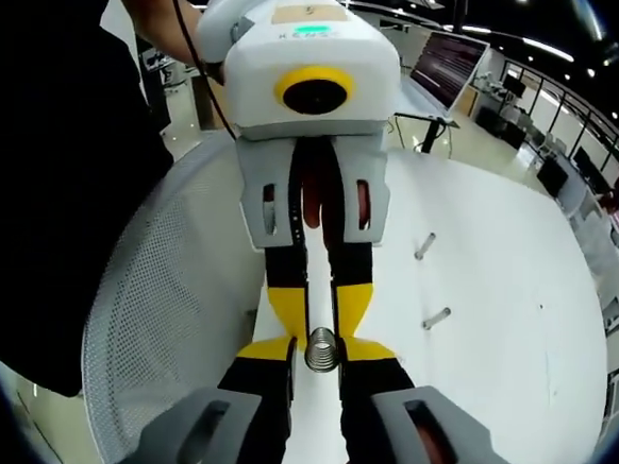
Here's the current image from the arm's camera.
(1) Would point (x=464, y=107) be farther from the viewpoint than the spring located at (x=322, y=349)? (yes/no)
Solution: Yes.
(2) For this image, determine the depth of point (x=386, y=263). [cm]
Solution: It's about 33.8 cm away.
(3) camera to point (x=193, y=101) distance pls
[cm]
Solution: The camera is 179.7 cm from point (x=193, y=101).
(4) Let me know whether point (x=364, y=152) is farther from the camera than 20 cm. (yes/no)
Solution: No.
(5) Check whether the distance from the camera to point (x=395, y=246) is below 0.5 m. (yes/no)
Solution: Yes.
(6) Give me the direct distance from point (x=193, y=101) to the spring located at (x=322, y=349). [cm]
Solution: Just about 250.4 cm.
